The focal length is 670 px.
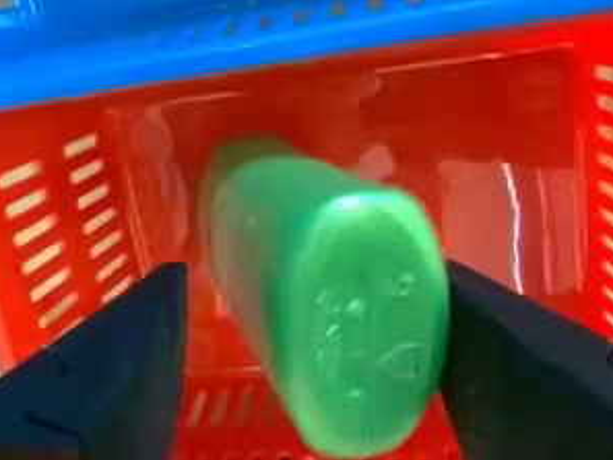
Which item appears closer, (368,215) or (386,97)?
(368,215)

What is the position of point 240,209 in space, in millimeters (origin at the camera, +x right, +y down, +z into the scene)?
(-11, -4, 113)

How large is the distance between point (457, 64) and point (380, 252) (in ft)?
0.315

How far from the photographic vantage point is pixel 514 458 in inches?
3.23

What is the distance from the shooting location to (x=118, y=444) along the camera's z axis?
0.228 ft

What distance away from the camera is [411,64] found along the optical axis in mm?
169

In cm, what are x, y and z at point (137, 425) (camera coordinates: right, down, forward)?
(-1.9, 2.2, 7.5)

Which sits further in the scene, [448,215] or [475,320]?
[448,215]

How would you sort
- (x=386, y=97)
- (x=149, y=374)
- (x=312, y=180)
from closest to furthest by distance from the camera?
(x=149, y=374)
(x=312, y=180)
(x=386, y=97)

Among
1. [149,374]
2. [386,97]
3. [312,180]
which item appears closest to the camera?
[149,374]

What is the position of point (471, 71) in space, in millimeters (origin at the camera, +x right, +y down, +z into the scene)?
(41, -40, 169)

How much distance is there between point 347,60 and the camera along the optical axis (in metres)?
0.168

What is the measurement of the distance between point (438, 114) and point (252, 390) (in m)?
0.097

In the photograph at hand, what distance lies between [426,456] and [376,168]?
7.4 cm

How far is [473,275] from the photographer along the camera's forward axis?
0.329 ft

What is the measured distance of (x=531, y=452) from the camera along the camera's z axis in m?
0.078

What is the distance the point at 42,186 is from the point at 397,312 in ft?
0.341

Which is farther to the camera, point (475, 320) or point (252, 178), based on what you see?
point (252, 178)

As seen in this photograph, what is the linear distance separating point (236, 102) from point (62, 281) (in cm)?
6.4

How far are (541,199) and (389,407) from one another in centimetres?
10.5

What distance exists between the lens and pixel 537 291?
0.623ft

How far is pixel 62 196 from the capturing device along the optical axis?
165mm

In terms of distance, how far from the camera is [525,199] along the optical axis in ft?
0.592
